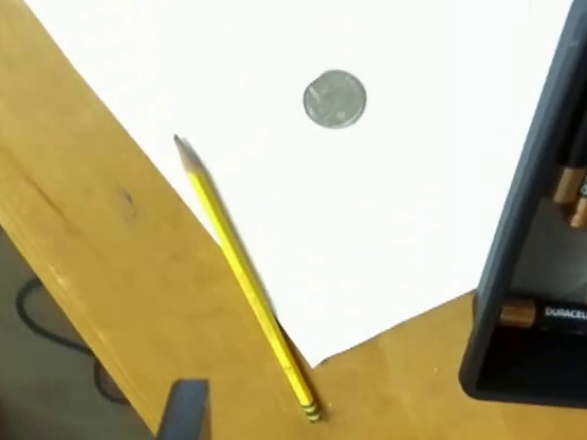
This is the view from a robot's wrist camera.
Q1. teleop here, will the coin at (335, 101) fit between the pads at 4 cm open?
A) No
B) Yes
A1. B) Yes

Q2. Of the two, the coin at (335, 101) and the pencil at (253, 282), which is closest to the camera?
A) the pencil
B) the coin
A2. B) the coin

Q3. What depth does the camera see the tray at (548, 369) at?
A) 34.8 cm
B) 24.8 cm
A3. A) 34.8 cm

